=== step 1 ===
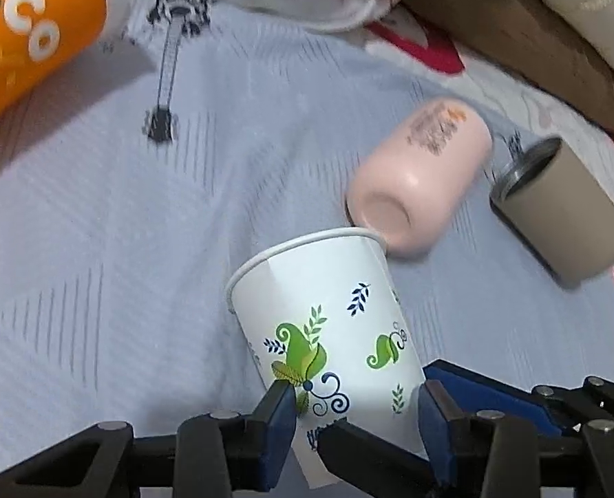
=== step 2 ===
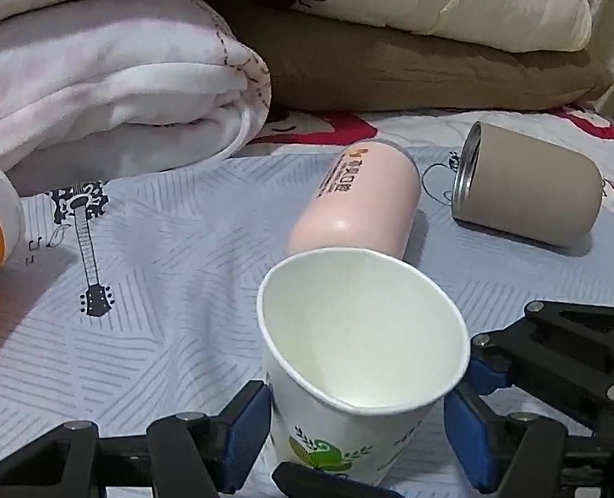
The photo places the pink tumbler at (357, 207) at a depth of 0.258 m.
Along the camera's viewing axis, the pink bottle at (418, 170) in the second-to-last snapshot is 0.251 m out.
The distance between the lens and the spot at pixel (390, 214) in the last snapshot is 0.270 m.
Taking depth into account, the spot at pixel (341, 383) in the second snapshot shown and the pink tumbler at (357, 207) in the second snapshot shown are 0.111 m apart.
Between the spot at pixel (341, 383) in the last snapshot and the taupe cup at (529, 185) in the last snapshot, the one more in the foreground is the spot at pixel (341, 383) in the last snapshot.
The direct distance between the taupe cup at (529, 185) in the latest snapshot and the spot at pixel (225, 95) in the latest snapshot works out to 0.228 m.
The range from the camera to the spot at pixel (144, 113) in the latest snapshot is 0.328 m.
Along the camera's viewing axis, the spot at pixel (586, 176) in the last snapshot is 0.328 m out.
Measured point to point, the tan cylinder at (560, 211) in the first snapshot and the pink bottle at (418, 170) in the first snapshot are 0.152 m apart.
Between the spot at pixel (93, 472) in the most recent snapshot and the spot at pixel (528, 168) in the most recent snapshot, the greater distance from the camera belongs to the spot at pixel (528, 168) in the most recent snapshot.
